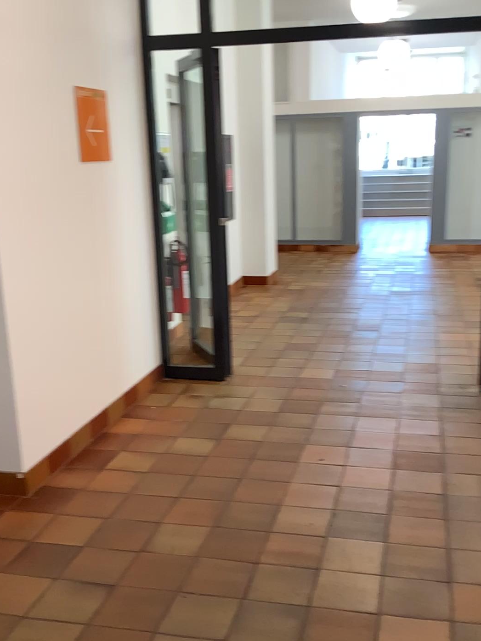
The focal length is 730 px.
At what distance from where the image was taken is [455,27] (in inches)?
175

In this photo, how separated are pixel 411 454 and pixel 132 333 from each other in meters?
2.03

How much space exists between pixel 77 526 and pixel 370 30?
348cm

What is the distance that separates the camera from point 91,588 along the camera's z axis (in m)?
2.80

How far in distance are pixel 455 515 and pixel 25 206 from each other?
2474mm

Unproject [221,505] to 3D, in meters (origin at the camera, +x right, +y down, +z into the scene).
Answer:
(-0.09, 0.87, 3.42)

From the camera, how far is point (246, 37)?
482 centimetres

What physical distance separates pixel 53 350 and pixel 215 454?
1032 mm

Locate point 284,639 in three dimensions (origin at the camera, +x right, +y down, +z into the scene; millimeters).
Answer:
(147, 1087, 2462)

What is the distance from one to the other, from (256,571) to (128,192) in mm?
2781

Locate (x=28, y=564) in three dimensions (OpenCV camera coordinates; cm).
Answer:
(-86, 99, 298)

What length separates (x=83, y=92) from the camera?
13.6ft

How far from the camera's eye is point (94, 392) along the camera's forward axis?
4392 millimetres

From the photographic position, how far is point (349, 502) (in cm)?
340

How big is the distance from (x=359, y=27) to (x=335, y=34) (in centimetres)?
16

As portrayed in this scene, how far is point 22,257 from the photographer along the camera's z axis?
11.6 ft

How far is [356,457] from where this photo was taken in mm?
3894

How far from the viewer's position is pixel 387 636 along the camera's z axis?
8.03 feet
